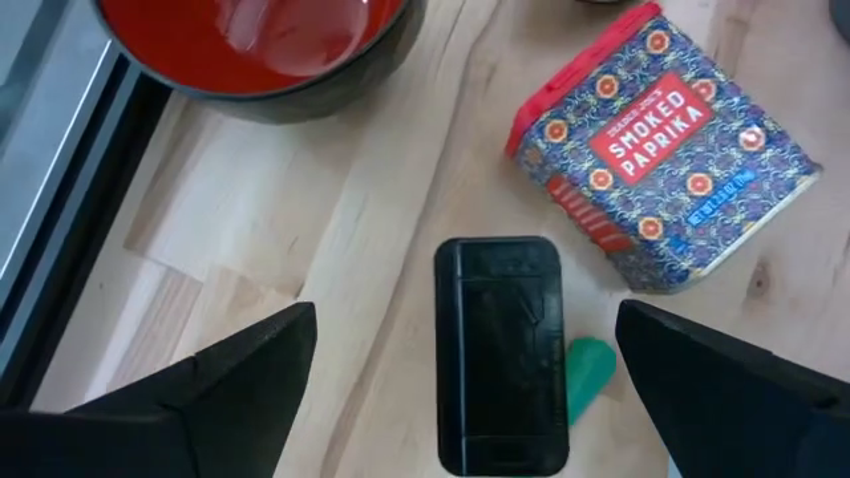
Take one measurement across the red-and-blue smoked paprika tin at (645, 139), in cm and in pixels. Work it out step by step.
Physical size: about 8.0 cm
Edges: (573, 61), (740, 242)
Size in pixels = sqrt((740 - 573)^2 + (242 - 61)^2) = 246 px
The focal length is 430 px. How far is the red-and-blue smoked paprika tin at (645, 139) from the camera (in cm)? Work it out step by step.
Distance = focal length * physical size / size in pixels = 430 * 8.0 / 246 = 14.0 cm
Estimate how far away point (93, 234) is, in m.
0.191
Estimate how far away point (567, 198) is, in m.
0.158
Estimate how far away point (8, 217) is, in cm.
19.7
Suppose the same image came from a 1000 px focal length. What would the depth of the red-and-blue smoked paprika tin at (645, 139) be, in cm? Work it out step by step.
Distance = focal length * physical size / size in pixels = 1000 * 8.0 / 246 = 32.5 cm
